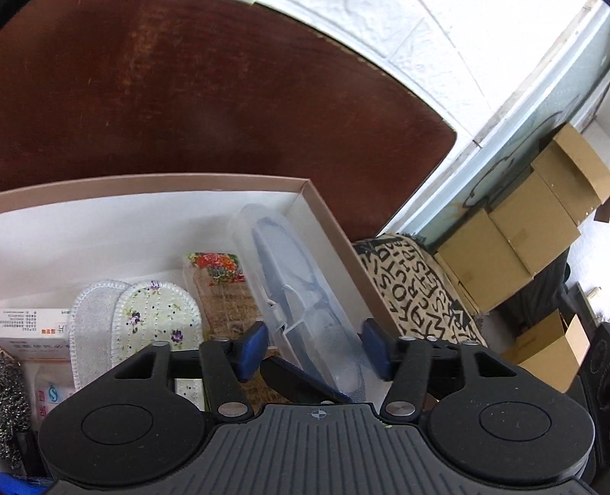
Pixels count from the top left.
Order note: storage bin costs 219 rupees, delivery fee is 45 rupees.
1. which one is more distant the letter-print cloth at <419, 289> or the cardboard box at <328, 217>
The letter-print cloth.
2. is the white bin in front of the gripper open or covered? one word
Open
3. I need to know if the floral-topped packet at <221, 278> is closer than 50 centimetres to the camera. Return a boolean.
True
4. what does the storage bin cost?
219 rupees
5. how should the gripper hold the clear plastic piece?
Gently, so it doesn't crack
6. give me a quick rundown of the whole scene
A black gripper with blue-tipped fingers is over a white bin with a tan rim, which holds a clear plastic item, a packet, pale oval pads and other small things. A dark reddish-brown wooden panel stands behind the bin. Off to the right are a letter-print fabric item and some brown cardboard cartons.
